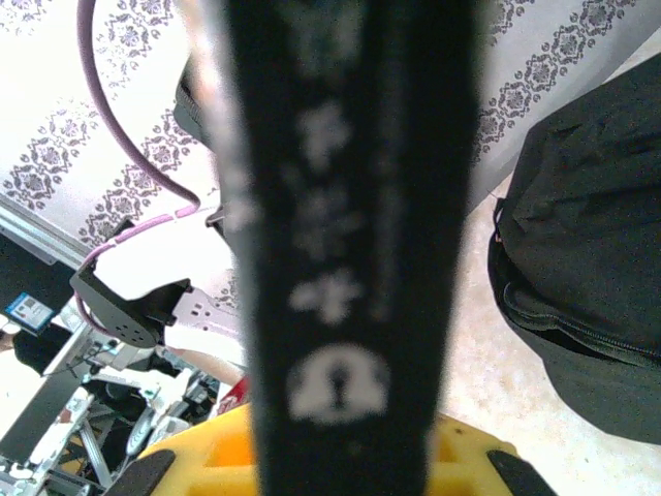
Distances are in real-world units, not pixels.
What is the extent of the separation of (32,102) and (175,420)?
2.951 feet

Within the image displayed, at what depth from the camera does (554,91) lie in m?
0.715

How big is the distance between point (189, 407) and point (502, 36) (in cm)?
125.9

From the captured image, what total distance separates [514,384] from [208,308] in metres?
0.365

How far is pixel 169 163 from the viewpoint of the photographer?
0.693 m

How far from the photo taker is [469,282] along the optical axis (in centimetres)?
62.3

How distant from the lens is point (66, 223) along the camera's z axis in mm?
718

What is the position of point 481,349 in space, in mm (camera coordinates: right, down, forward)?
(196, 126, 525)

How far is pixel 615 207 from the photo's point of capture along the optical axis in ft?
1.168

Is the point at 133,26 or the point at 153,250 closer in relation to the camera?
the point at 153,250

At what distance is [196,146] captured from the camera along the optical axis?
2.239 ft

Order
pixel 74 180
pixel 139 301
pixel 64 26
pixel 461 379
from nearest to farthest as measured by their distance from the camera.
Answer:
pixel 139 301, pixel 461 379, pixel 64 26, pixel 74 180

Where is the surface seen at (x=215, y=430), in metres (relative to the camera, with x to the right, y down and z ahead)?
(-0.020, 0.031, 0.070)

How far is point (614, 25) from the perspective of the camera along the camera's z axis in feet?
2.231

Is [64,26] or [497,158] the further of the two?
[497,158]

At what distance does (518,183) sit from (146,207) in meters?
0.602

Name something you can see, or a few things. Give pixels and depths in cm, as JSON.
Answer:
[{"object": "bag", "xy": [589, 269], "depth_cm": 33.1}]

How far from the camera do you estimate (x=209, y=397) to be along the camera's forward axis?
1277 mm
